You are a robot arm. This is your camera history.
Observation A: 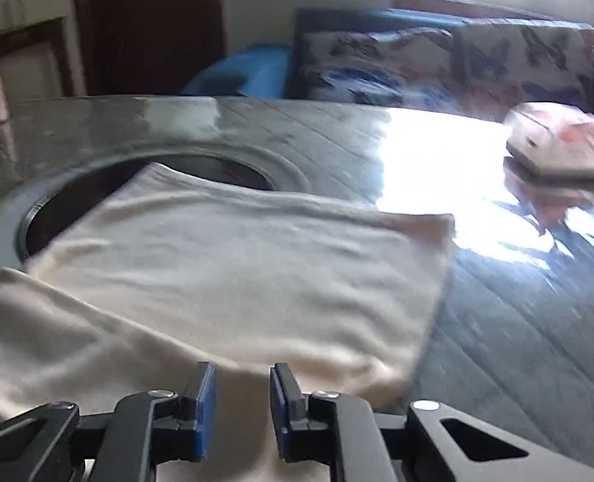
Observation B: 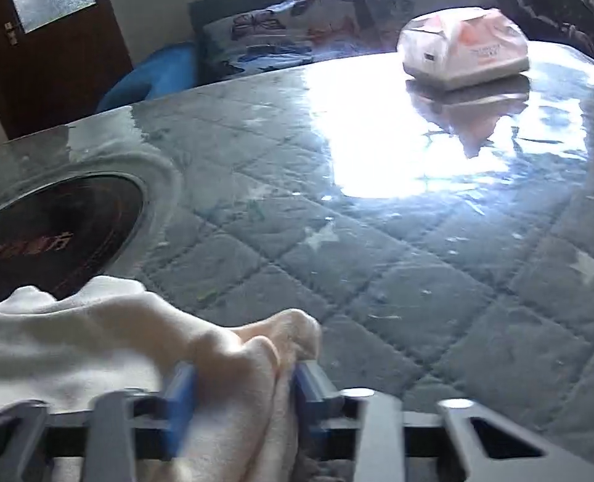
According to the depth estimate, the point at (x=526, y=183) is 0.25 m from the camera.
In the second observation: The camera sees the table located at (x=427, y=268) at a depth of 0.21 m.
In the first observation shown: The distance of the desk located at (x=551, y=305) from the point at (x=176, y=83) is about 2.39 m.
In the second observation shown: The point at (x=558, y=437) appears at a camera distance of 0.13 m.
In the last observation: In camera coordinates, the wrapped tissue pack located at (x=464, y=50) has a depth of 0.38 m.
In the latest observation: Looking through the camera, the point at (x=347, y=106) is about 0.40 m away.
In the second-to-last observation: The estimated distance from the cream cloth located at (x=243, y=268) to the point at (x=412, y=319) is 0.11 m.
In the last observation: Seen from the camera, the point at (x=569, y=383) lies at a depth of 0.14 m.
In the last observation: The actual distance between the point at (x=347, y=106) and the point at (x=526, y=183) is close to 0.20 m.
